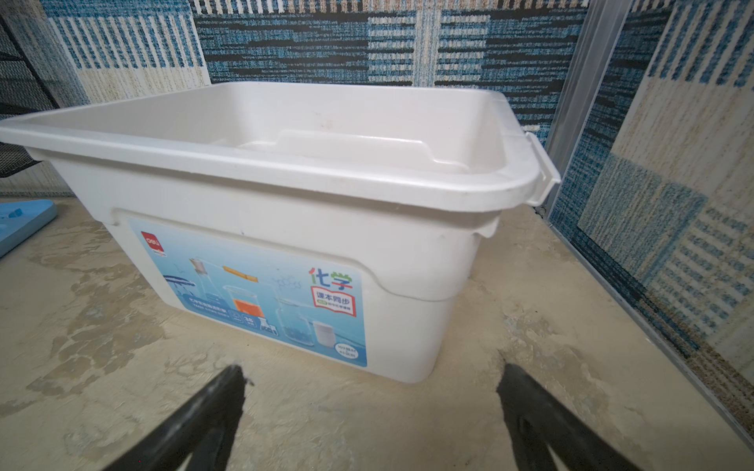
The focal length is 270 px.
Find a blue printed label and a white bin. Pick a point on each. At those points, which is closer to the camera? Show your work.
Blue printed label: at (286, 296), depth ≈ 17.9 cm
White bin: at (299, 208), depth ≈ 12.7 cm
Depths: 12.7 < 17.9
Answer: white bin
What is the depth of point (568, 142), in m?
0.425
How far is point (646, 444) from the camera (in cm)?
17.7
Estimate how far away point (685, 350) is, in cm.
27.0
